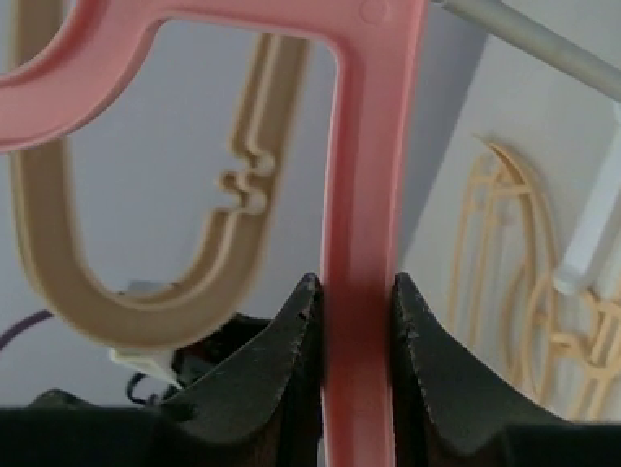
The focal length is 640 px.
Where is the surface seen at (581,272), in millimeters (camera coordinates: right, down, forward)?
(243, 36, 554)

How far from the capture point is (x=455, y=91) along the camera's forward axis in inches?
33.31

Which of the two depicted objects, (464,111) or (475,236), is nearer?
(475,236)

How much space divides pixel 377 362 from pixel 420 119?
0.771m

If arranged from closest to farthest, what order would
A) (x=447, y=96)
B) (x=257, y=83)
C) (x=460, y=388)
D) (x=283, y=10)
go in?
(x=460, y=388), (x=283, y=10), (x=257, y=83), (x=447, y=96)

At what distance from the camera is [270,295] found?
0.884 metres

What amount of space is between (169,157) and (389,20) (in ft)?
2.254

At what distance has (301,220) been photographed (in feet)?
2.830

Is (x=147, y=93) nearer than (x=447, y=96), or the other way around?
(x=147, y=93)

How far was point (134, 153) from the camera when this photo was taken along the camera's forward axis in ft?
2.523

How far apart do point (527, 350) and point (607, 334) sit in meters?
0.095

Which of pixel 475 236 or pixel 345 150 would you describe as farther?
pixel 475 236

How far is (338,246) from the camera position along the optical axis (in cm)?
13.0

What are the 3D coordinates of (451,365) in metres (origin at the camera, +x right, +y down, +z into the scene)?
(0.020, 0.019, 0.090)

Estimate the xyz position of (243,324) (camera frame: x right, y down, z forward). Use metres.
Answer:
(-0.054, 0.074, 0.537)

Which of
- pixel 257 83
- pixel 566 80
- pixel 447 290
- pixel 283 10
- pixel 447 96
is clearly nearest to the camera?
pixel 283 10

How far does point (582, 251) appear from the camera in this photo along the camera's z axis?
1.827 feet

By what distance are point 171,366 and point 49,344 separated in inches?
15.65

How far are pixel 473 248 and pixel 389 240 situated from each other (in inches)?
24.24

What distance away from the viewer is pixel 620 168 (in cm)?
53.8

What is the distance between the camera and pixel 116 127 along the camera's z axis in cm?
75.3

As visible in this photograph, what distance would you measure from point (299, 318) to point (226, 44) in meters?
0.700

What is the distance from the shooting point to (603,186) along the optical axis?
550mm
